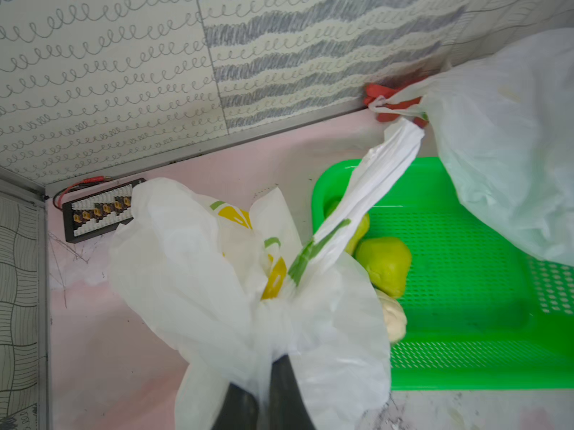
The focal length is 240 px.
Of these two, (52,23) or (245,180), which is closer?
(52,23)

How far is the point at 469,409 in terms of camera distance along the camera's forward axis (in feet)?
1.23

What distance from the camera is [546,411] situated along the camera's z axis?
15.05 inches

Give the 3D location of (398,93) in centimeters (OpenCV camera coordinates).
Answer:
(19.5, -20.4, 45.0)

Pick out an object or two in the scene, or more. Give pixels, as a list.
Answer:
- lemon-print bag (221, 279)

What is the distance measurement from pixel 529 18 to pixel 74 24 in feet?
2.40

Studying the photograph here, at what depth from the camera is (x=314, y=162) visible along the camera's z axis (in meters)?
0.46

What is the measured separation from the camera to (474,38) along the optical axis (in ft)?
1.58

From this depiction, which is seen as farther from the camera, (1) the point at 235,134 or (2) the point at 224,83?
(1) the point at 235,134

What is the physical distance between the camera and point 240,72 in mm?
354

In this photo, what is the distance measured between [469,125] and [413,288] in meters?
0.23

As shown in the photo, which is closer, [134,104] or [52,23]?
[52,23]

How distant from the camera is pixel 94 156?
0.40 m

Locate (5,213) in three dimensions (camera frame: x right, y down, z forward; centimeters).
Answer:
(-48.6, -0.2, 36.7)

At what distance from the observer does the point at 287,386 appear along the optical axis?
0.07 metres

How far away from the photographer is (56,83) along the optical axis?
0.882 feet

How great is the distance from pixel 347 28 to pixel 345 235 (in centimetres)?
36.6

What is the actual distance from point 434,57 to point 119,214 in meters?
0.64
